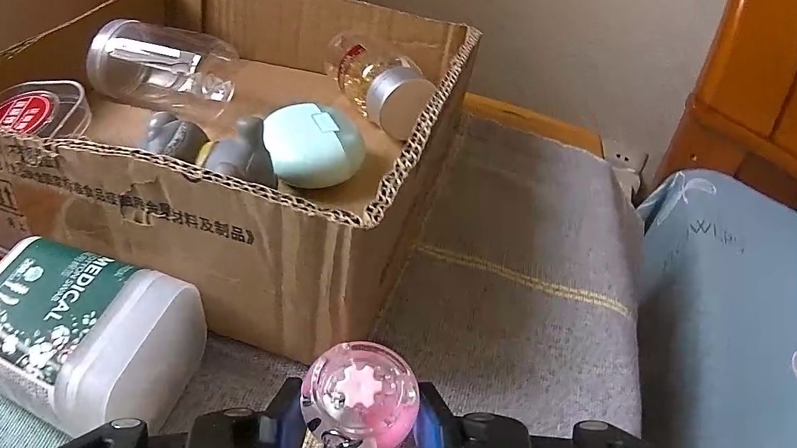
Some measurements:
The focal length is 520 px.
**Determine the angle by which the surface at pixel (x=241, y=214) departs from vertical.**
2 deg.

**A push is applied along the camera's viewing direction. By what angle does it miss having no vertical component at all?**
39 deg.

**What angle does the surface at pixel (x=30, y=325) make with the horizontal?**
1 deg.

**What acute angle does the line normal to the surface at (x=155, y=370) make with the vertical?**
83 deg.

